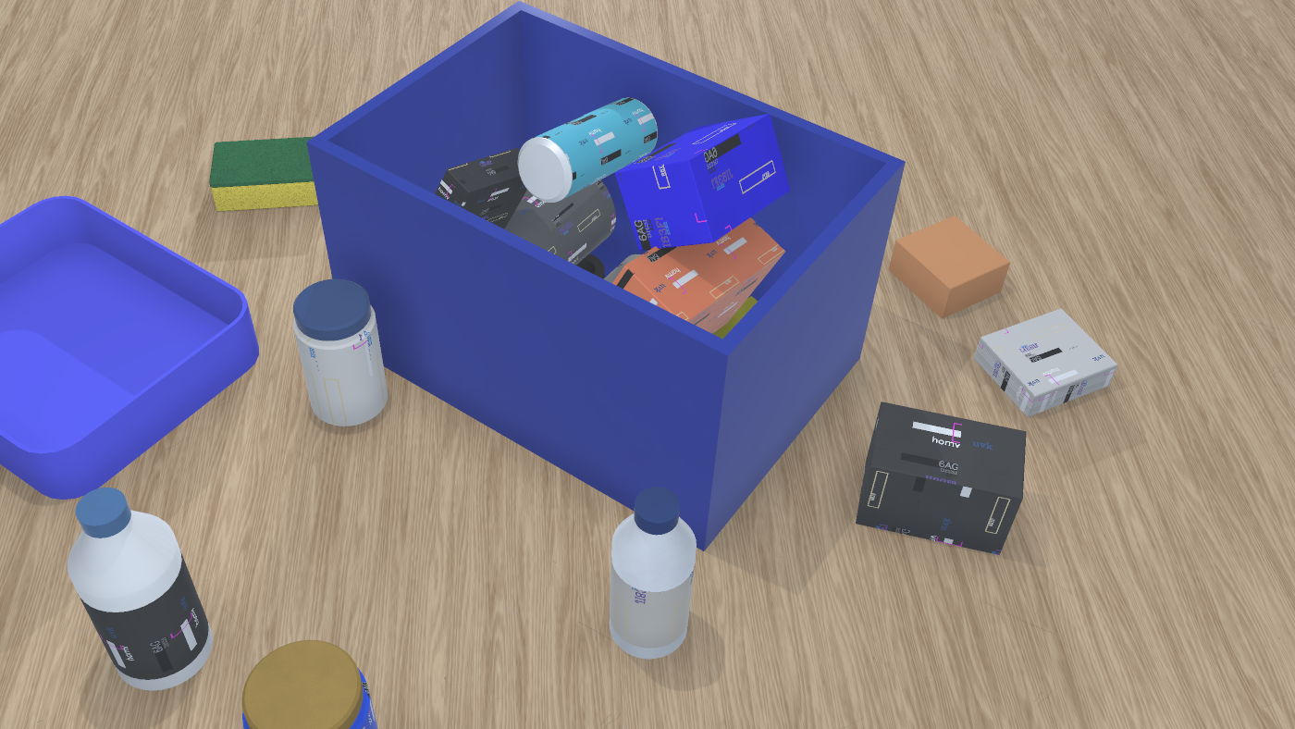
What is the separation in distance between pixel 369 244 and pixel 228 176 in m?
0.30

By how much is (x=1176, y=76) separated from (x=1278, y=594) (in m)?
0.72

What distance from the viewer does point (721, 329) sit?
110.2 cm

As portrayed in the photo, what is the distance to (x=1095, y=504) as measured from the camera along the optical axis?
1.04m

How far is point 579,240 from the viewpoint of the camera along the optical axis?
3.690 feet

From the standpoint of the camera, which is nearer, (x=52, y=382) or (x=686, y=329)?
(x=686, y=329)

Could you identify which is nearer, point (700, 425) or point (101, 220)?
point (700, 425)

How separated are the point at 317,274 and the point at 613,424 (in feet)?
1.28

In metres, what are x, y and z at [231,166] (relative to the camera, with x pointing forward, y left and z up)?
(1.239, 0.405, 0.192)

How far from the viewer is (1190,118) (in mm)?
1423

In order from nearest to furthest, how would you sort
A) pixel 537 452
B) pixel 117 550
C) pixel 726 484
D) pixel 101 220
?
pixel 117 550, pixel 726 484, pixel 537 452, pixel 101 220

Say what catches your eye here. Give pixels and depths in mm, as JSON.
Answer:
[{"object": "jar", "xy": [339, 352], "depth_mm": 995}]

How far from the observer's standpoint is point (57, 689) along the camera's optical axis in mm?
890

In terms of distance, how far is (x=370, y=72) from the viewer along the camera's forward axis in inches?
55.98

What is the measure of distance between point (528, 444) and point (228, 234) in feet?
1.31

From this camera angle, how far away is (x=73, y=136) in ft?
4.33

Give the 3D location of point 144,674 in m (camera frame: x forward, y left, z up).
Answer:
(0.876, 0.346, -0.214)

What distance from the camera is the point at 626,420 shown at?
3.103 feet
